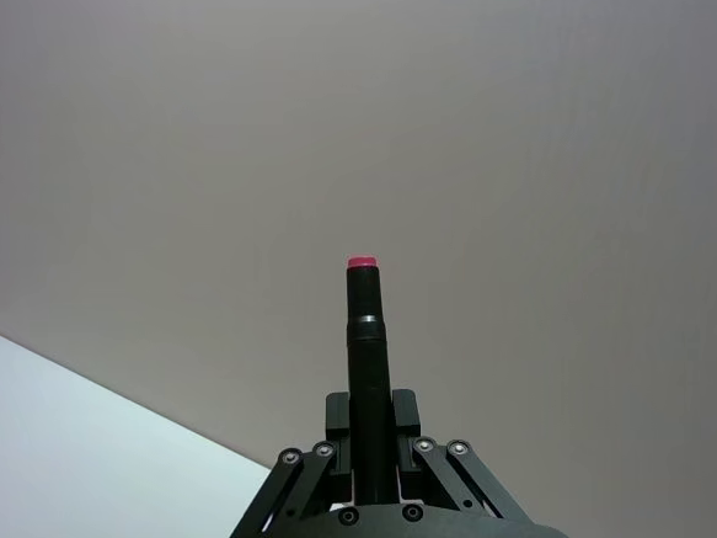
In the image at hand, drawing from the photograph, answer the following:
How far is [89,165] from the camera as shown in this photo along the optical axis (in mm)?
594

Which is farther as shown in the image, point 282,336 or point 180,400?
point 180,400

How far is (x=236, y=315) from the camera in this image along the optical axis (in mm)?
509

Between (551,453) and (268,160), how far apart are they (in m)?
0.35

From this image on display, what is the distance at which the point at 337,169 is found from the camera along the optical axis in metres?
0.44

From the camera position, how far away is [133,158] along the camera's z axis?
55.6 centimetres

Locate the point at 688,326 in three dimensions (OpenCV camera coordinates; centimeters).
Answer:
(22.0, 3.9, 32.0)

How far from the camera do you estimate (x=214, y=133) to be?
49.9 cm

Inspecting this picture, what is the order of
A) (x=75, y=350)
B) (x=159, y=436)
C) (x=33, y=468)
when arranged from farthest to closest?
(x=75, y=350), (x=159, y=436), (x=33, y=468)

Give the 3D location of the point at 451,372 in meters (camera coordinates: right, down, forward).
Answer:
(0.077, 0.086, 0.402)

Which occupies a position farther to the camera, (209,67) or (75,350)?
(75,350)

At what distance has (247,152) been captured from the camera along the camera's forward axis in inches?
18.95

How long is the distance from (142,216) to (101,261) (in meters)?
0.10

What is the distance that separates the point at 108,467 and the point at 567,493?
0.40 metres

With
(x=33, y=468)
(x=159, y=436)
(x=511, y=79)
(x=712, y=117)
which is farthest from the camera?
(x=159, y=436)

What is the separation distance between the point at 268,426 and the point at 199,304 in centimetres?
15.1

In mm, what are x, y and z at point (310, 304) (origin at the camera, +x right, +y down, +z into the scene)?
(-46, 34, 464)

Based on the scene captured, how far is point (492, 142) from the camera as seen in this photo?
1.214 feet

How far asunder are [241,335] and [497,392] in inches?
10.40

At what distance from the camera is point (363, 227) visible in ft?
1.41

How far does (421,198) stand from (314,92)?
0.472 ft

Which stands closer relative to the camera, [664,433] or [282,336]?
[664,433]

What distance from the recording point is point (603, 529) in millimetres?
356
